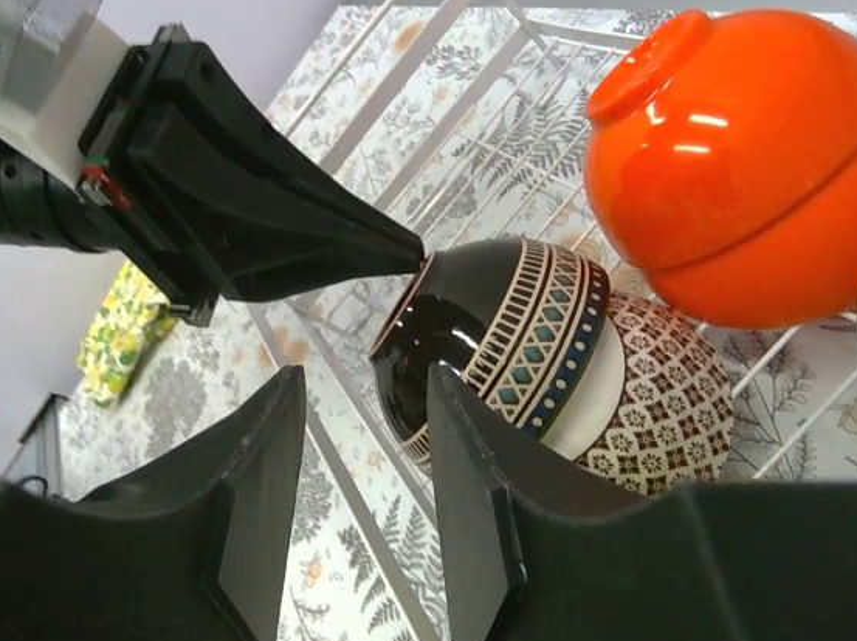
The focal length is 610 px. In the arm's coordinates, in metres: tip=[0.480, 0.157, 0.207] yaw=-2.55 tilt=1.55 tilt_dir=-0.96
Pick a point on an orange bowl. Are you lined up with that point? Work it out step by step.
Orange bowl: at (727, 167)
Going straight down, the gripper lands at: (658, 550)
Offset right in the image ≈ 0.089 m
Offset up in the image ≈ 0.084 m
Image right, in the arm's axes = (cos(yaw), sin(yaw)) = (cos(-2.55), sin(-2.55)) = (-0.830, -0.558)
Image up, in the arm's axes = (-sin(yaw), cos(yaw)) = (0.558, -0.830)
Move = offset right × image right + offset up × image up = 0.089 × (-0.830, -0.558) + 0.084 × (0.558, -0.830) = (-0.027, -0.119) m
Target = tip + move = (0.480, 0.157) + (-0.027, -0.119) = (0.453, 0.038) m
Distance to move = √((-0.027)² + (-0.119)²) = 0.122 m
Lined up (within 0.02 m)? 0.122 ≥ 0.02, so no
